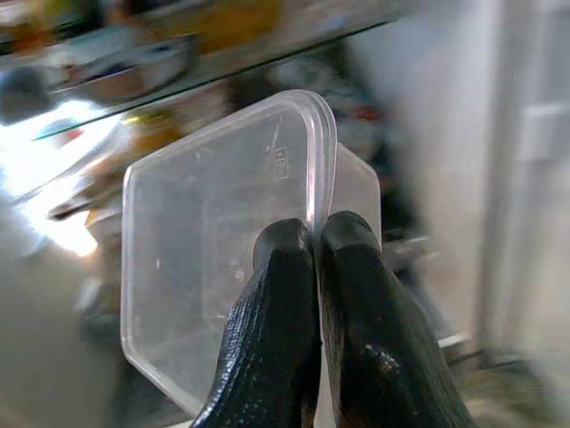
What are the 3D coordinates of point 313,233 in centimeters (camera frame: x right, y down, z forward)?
(0.8, 0.6, 9.6)

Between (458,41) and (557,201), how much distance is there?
0.14 meters

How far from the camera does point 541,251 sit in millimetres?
259

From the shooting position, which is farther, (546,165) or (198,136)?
(546,165)

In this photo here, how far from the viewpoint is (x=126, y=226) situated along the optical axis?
194 millimetres

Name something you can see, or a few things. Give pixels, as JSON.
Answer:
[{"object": "clear plastic container", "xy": [237, 267]}]

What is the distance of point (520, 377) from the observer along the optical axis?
12.58 inches

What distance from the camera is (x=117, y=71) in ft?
1.11

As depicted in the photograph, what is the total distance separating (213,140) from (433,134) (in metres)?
0.28

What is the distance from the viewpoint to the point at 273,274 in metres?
0.07

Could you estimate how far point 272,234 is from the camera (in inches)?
3.40

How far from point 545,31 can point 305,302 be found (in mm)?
229

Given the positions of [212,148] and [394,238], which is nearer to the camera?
[212,148]

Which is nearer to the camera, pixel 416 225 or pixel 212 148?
pixel 212 148

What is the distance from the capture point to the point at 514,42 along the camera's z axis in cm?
22.6

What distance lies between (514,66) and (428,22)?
4.23 inches

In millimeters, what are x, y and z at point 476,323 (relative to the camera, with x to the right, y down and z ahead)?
(207, 122, 386)

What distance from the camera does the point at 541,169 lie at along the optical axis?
0.768 ft
